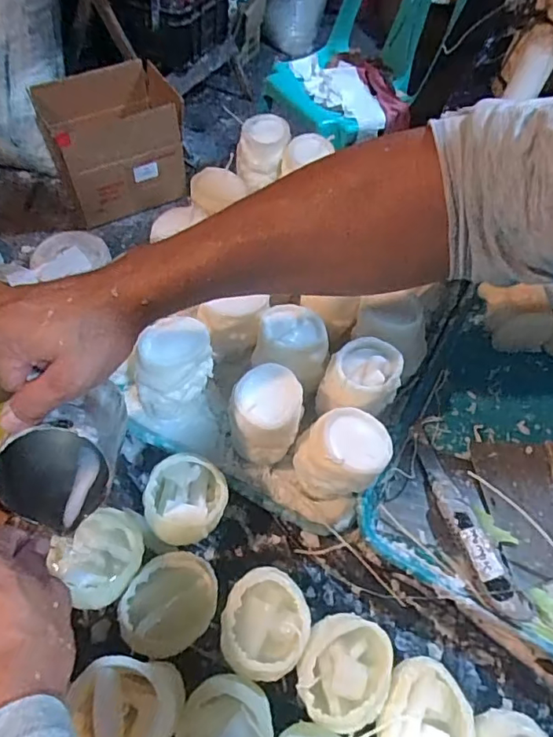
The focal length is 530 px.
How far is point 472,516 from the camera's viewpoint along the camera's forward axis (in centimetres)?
49.6

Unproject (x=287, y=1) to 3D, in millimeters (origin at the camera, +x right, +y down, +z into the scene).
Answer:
(45, -1447, 2075)

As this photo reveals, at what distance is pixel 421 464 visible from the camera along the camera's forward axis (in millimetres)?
534

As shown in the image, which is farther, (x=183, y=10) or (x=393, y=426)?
(x=183, y=10)

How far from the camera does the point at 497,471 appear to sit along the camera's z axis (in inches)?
21.01

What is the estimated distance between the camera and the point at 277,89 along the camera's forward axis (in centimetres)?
138.4

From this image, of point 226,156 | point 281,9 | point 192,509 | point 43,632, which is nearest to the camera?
point 43,632

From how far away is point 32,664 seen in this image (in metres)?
0.264

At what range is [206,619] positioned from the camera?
1.338 feet

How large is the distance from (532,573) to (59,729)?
414 mm

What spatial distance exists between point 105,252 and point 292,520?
1216mm

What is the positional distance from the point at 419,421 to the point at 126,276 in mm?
351

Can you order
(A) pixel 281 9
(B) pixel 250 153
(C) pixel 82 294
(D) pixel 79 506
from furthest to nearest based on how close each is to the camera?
1. (A) pixel 281 9
2. (B) pixel 250 153
3. (D) pixel 79 506
4. (C) pixel 82 294

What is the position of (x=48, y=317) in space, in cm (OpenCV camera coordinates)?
(-14.4, -3.3, 33.2)

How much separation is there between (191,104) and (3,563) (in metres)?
1.871

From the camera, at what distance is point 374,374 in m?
0.486

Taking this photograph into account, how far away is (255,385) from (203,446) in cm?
11.1

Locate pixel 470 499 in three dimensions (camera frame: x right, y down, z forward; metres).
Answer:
(0.189, 0.127, 0.512)

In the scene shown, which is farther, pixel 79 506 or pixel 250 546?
pixel 250 546

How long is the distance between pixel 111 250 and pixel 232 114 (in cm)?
76.7

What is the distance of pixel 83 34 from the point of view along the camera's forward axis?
1.571 meters

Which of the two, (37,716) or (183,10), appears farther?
(183,10)

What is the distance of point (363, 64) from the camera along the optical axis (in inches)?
55.08
